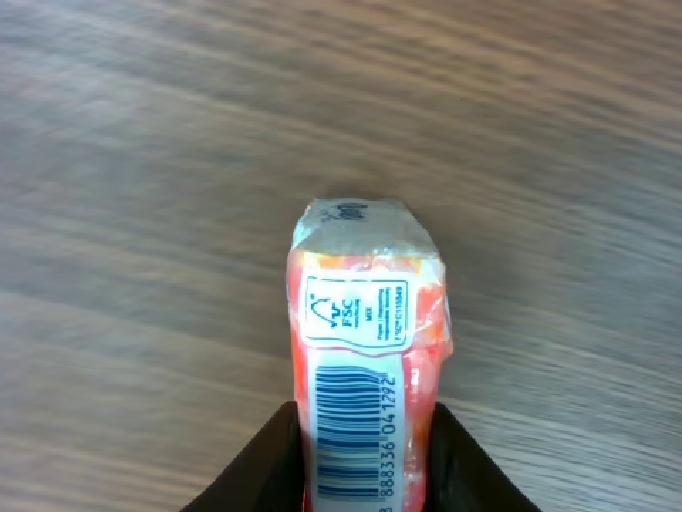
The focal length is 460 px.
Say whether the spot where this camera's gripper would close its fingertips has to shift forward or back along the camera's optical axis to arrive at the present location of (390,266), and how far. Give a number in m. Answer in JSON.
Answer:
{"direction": "back", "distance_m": 0.018}

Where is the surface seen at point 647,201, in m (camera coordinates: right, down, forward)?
(0.081, -0.014, 0.117)

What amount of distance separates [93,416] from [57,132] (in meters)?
0.082

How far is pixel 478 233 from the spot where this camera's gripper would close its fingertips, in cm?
5.8

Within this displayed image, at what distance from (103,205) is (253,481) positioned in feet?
0.294

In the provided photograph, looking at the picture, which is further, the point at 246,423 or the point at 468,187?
the point at 246,423

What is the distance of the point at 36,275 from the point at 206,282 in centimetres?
4.7

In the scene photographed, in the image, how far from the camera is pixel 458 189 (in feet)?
0.387

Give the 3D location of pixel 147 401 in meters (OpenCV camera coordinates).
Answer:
(-0.057, 0.043, 0.139)

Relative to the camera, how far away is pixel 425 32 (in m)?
0.108

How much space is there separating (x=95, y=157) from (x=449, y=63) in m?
0.092

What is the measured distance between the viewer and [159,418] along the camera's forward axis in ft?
0.461

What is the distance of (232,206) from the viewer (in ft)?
0.399

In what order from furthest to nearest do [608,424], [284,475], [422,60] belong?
[608,424] > [422,60] > [284,475]

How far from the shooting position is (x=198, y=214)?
0.402ft

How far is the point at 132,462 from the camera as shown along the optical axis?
0.145m

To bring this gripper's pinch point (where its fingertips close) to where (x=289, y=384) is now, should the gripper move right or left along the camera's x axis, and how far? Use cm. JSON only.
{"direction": "left", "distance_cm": 2.0}

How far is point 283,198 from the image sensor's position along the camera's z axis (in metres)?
0.120

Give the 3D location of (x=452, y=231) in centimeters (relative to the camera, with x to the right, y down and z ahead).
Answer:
(3.0, -0.7, 12.1)

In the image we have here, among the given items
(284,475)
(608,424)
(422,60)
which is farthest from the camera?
(608,424)

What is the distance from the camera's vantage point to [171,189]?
4.77 inches

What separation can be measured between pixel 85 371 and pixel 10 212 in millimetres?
48

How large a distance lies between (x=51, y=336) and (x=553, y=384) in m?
0.145

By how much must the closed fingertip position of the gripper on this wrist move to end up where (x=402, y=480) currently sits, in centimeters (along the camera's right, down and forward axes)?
(0.6, 0.6, -1.3)

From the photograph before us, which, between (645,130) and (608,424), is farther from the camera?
(608,424)

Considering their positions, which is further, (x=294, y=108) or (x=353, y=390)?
(x=294, y=108)

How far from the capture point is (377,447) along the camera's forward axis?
81 millimetres
